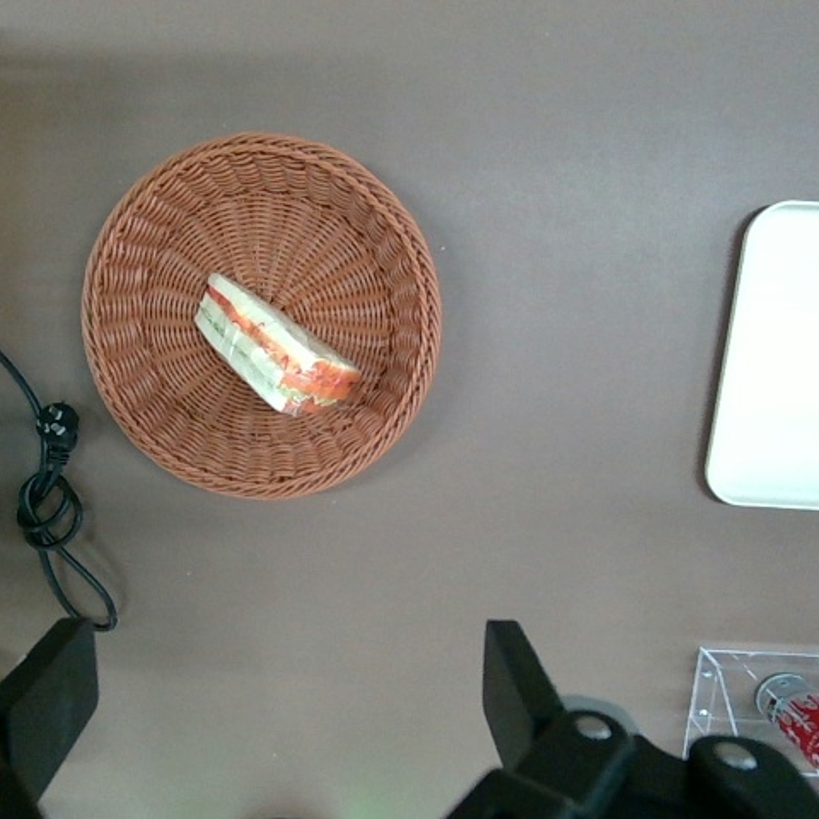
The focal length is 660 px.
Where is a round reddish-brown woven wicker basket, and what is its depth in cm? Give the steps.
Pixel: (280, 214)
Endpoints: (261, 135), (261, 497)
Span in pixels = 497 − 135 = 362 px
Actual span ≈ 29.2 cm
Distance = focal length × actual span / span in pixels = 660 × 29.2 / 362 = 53.2 cm
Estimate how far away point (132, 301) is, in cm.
56.9
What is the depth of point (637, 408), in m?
0.591
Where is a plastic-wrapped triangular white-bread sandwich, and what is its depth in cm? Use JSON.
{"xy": [284, 362], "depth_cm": 48.0}
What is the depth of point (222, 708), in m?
0.667
